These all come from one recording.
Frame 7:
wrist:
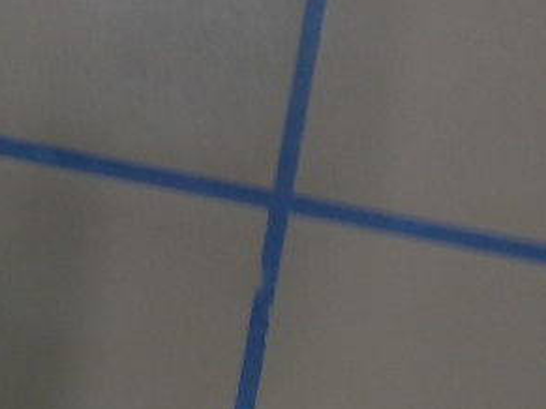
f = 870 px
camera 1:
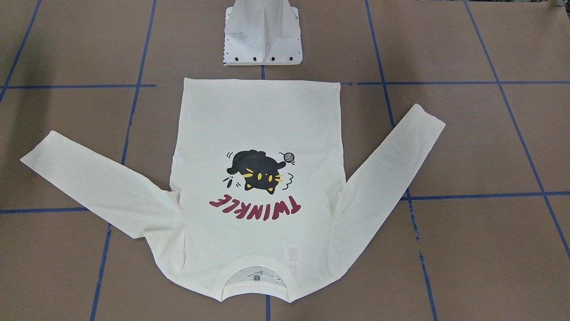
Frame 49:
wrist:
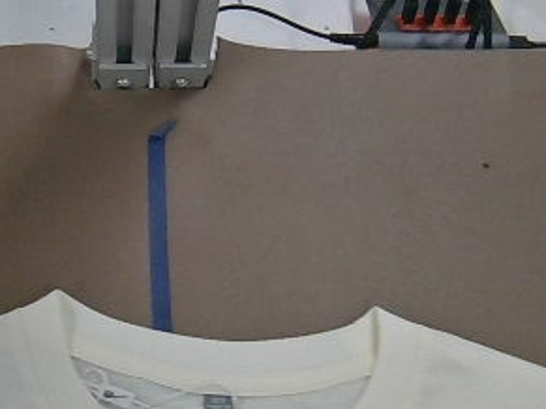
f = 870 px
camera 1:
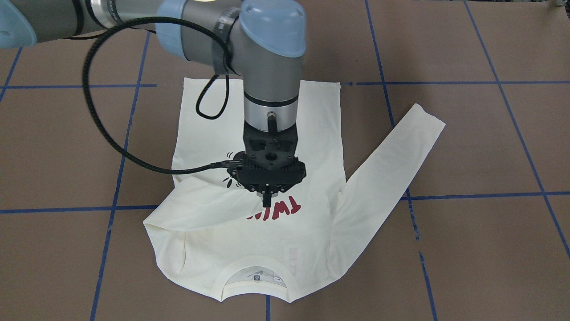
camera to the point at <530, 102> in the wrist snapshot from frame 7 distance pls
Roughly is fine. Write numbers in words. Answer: Four hundred sixty-six millimetres.
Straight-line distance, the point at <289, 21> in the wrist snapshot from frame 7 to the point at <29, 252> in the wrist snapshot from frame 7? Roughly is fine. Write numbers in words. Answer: One hundred seventy-seven millimetres.
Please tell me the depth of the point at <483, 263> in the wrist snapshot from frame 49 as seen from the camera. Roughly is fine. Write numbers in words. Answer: Four hundred eighty-five millimetres.
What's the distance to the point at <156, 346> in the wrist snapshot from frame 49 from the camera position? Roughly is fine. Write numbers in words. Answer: Four hundred thirty-three millimetres.
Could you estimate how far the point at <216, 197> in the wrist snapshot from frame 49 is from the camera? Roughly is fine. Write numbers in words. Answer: Four hundred seventy-five millimetres.
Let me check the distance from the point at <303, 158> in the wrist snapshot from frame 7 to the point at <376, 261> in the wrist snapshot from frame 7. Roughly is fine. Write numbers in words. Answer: Sixty-three millimetres.
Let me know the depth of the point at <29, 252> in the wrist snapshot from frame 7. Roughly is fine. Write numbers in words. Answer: Four hundred thirteen millimetres.
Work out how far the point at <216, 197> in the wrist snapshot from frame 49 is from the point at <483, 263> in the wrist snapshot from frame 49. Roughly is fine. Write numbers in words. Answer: One hundred forty-seven millimetres.
